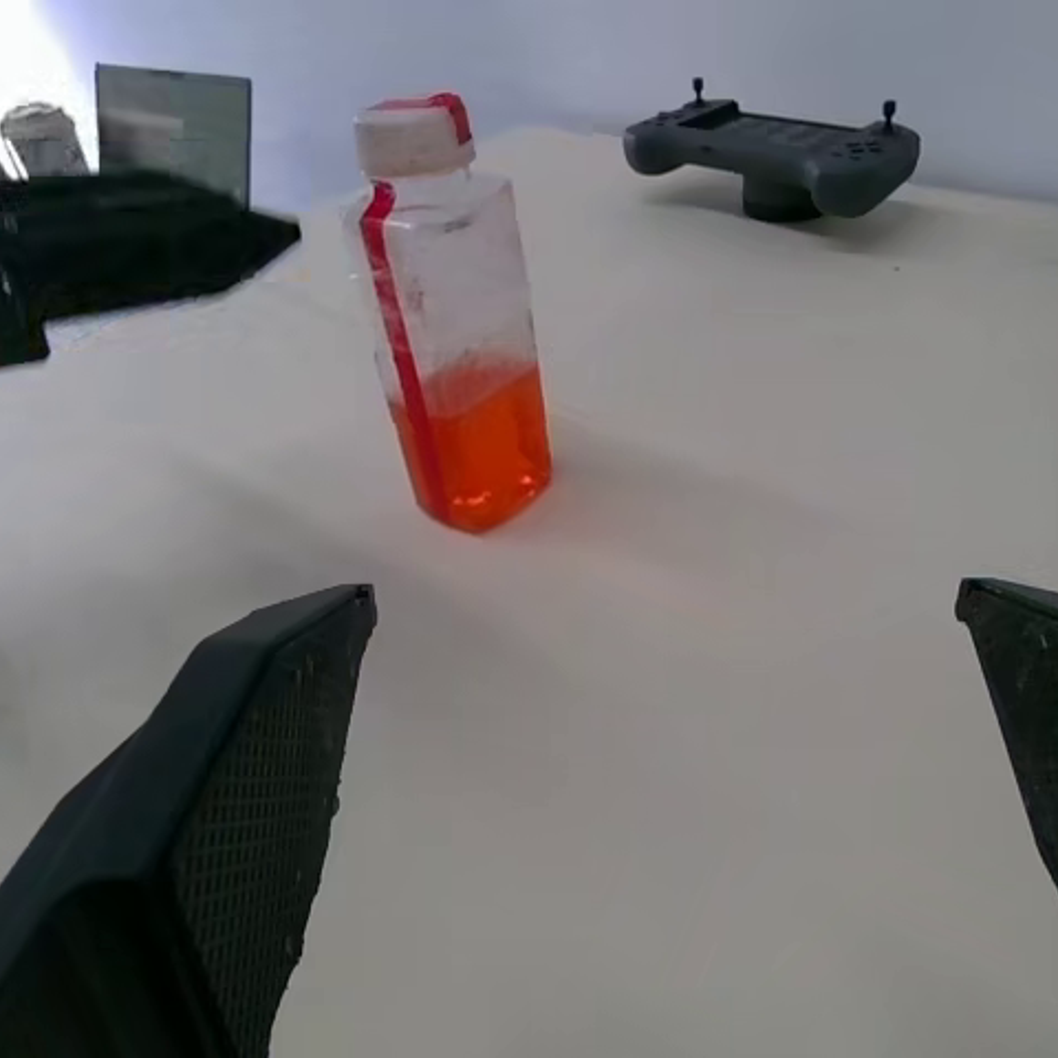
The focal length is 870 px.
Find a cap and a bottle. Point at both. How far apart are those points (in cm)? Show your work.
Cap: at (408, 137), depth: about 28.4 cm
Bottle: at (433, 232), depth: about 29.4 cm
Gap across the image: about 2.9 cm
Depth gap = 29.4 - 28.4 = 1.0 cm
Distance = sqrt(gap across the image^2 + depth gap^2) = sqrt(2.9^2 + 1.0^2) = 3.1 cm
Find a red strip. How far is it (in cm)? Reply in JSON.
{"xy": [375, 236], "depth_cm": 29.3}
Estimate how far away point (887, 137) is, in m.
0.552
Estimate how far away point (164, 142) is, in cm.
102.4
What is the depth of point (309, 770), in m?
0.079
